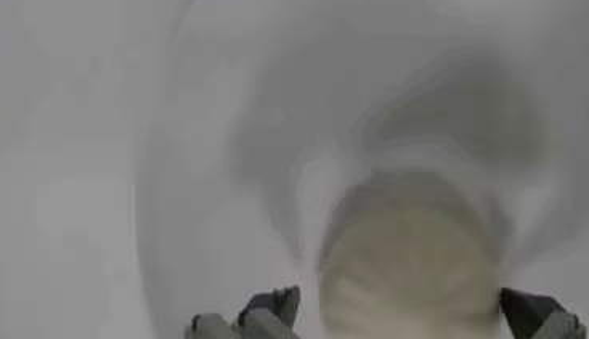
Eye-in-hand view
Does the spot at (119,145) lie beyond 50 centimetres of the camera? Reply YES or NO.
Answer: NO.
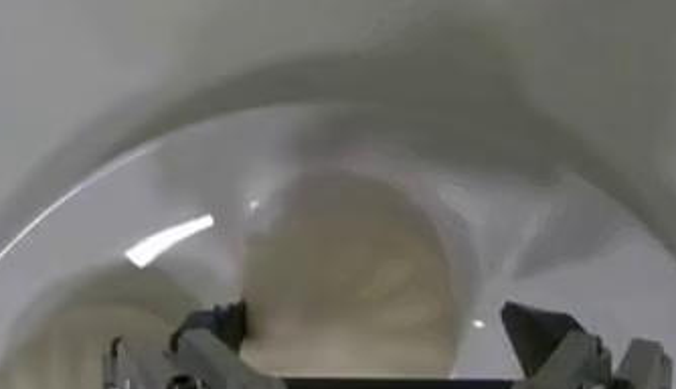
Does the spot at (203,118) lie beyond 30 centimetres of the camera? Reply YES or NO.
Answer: NO.
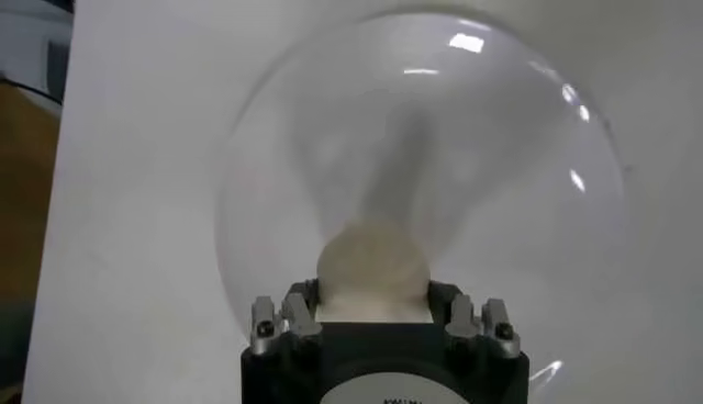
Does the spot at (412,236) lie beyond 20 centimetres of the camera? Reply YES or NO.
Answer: YES.
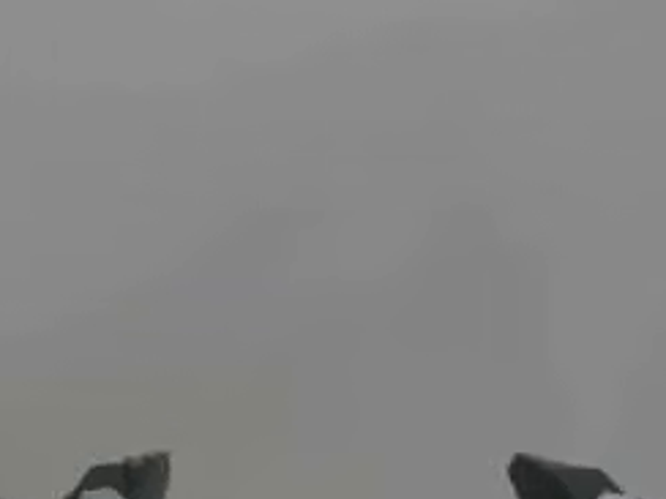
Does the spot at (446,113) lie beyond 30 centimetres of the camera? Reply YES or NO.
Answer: YES.
